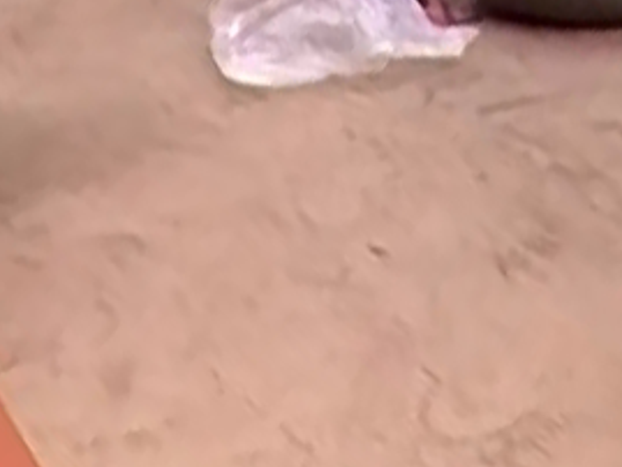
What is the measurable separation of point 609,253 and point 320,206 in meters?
0.211

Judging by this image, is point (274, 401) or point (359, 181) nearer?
point (274, 401)

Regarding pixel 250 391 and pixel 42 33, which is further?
pixel 42 33

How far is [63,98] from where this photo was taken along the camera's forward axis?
4.433ft

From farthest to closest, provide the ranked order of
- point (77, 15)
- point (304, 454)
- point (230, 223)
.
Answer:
point (77, 15), point (230, 223), point (304, 454)

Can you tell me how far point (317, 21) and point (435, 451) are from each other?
0.586 meters

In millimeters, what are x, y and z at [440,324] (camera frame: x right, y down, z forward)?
(82, 58, 904)

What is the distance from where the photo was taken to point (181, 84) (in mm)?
1303

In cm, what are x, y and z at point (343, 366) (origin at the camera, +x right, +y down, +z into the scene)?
(1.9, 8.0, 85.4)

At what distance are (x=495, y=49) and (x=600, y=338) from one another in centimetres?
44.0

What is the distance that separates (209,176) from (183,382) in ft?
0.928

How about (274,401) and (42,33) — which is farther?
(42,33)

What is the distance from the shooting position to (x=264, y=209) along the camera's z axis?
1.070m

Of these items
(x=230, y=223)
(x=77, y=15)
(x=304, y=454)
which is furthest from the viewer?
(x=77, y=15)

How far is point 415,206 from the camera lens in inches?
42.64

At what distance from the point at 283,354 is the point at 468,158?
0.285m

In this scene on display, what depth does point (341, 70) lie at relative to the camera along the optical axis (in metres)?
1.268

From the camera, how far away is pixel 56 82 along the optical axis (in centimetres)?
140.8

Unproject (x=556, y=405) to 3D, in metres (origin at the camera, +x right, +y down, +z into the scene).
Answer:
(0.142, 0.100, 0.831)

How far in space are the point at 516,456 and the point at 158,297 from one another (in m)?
0.294

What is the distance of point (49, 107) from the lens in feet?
4.361

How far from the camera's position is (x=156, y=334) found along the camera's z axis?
0.919 metres

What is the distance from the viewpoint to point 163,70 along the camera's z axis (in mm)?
1344
